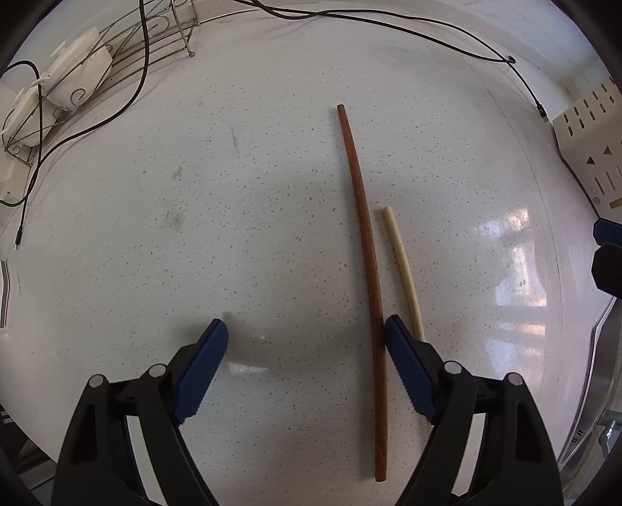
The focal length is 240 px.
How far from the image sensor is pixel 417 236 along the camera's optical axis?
126 mm

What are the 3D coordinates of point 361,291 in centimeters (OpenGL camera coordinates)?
(2.8, -1.6, -12.2)

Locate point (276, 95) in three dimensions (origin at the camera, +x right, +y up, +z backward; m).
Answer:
(-0.022, 0.116, -0.139)

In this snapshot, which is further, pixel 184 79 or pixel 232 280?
pixel 184 79

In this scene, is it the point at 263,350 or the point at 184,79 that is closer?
the point at 263,350

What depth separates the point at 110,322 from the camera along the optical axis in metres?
0.119

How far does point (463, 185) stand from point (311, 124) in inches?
4.27

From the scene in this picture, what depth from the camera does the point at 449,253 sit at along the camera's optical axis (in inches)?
4.90

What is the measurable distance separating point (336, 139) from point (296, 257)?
7.7cm

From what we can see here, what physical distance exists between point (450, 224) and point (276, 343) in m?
0.123

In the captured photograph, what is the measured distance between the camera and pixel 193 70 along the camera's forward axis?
0.478 feet

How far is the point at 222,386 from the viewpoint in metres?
0.115

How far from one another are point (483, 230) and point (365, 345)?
10.8 centimetres

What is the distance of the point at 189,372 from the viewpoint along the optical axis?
6.9 centimetres

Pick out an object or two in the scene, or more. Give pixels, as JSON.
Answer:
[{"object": "wire rack", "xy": [116, 58]}]

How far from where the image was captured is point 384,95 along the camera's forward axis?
139mm

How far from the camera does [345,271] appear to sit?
0.405 ft

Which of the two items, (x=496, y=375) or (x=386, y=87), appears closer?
(x=496, y=375)
